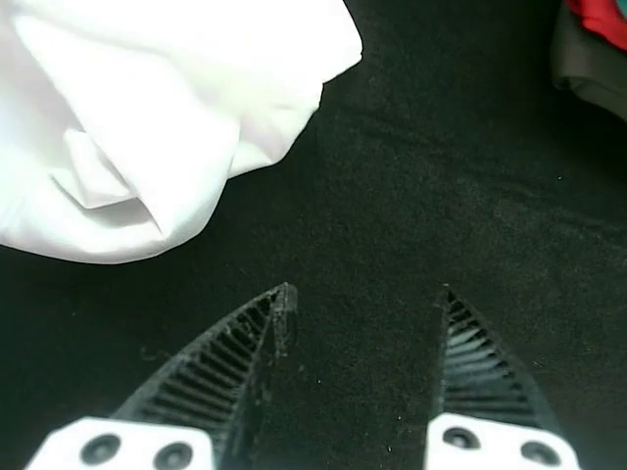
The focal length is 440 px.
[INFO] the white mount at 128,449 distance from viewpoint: 7.4 cm.
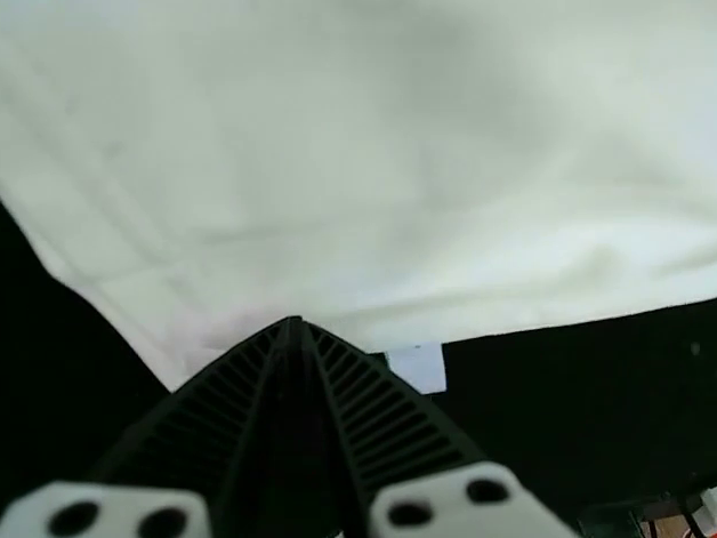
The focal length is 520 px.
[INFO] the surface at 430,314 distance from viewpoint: 17.3 cm.
